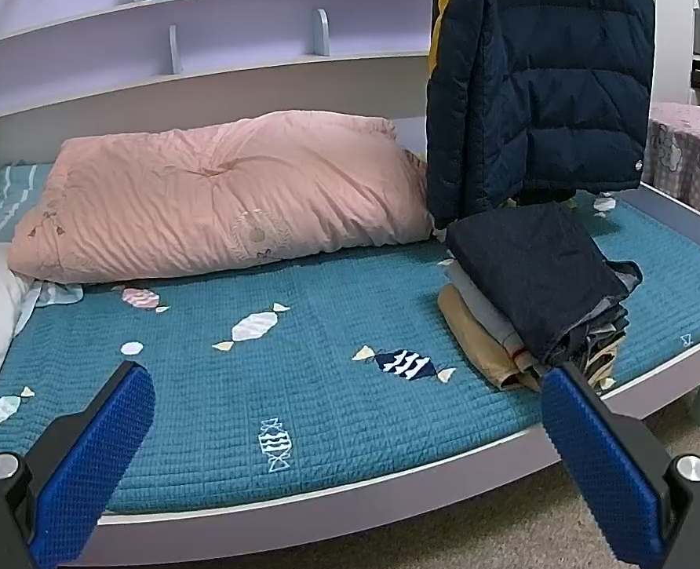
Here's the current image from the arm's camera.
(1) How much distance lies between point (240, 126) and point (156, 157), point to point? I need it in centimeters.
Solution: Best guess: 23.3 cm.
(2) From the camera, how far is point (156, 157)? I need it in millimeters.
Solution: Roughly 1038 mm from the viewpoint.
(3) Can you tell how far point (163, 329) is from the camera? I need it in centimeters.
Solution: Depth: 83.6 cm.
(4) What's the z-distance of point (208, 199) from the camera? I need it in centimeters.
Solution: It's roughly 94.0 cm from the lens.
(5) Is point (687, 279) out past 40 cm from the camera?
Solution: Yes
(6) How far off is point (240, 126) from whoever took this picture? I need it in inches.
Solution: I'd estimate 45.2 in.
